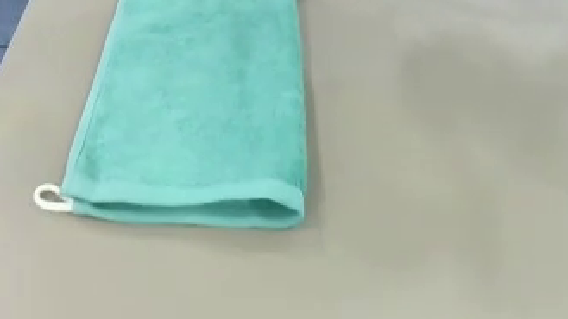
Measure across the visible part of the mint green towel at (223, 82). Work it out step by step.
True span ≈ 17.4 cm
Endpoints: (94, 78), (304, 85)
Span in the image = √((304 - 94)² + (85 - 78)²) = 210 px
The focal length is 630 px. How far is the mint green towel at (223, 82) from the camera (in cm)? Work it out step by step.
Distance = focal length · true span / span in the image = 630 · 17.4 / 210 = 52.2 cm
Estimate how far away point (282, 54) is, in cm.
51.9
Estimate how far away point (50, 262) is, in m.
0.400
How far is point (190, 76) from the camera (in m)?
0.511
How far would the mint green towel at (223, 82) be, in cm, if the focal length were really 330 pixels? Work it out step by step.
Distance = focal length · true span / span in the image = 330 · 17.4 / 210 = 27.3 cm
